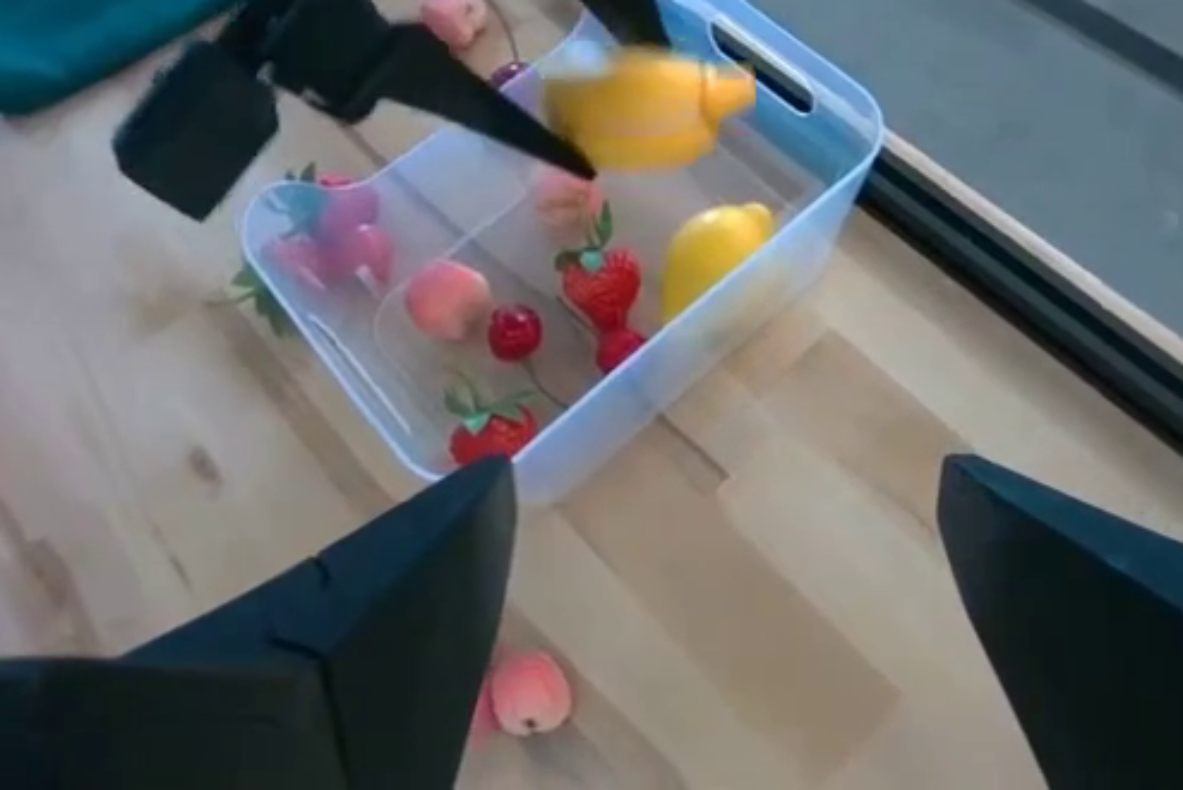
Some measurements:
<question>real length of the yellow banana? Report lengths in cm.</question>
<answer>6.0 cm</answer>
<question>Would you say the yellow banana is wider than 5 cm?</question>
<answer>no</answer>
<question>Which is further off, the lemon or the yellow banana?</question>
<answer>the lemon</answer>
